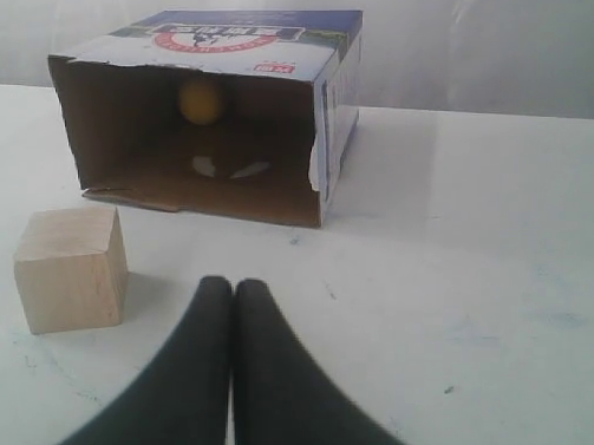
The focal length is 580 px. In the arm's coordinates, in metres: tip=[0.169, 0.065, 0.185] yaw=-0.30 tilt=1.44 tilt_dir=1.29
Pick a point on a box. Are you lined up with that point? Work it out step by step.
Box: pixel (340, 99)
Going straight down, the gripper lands: below the image
Offset right in the image ≈ 0.082 m
Offset up in the image ≈ 0.377 m
Image right, in the arm's axes = (cos(yaw), sin(yaw)) = (cos(-0.30), sin(-0.30)) = (0.955, -0.296)
Image up, in the arm's axes = (-sin(yaw), cos(yaw)) = (0.296, 0.955)
Move = offset right * image right + offset up * image up = 0.082 * (0.955, -0.296) + 0.377 * (0.296, 0.955) = (0.190, 0.336) m
Target = tip + move = (0.169, 0.065) + (0.190, 0.336) = (0.359, 0.401) m
Length of the move = sqrt(0.190^2 + 0.336^2) = 0.386 m
Lined up (within 0.02 m)? 0.386 >= 0.02, so no
